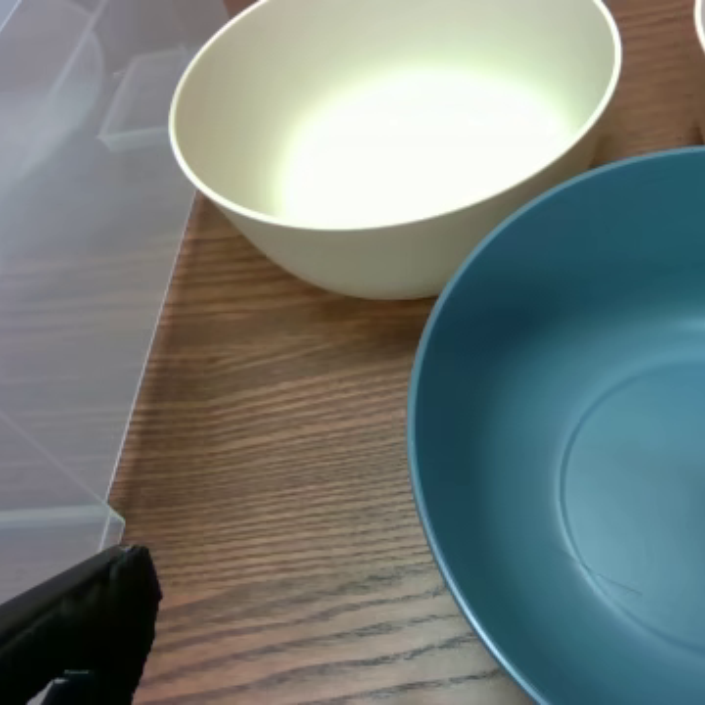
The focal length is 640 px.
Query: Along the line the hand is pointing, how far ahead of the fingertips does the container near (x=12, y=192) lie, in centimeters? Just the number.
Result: 9.8
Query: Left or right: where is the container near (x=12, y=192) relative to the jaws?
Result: left
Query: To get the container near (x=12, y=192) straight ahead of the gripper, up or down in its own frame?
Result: up
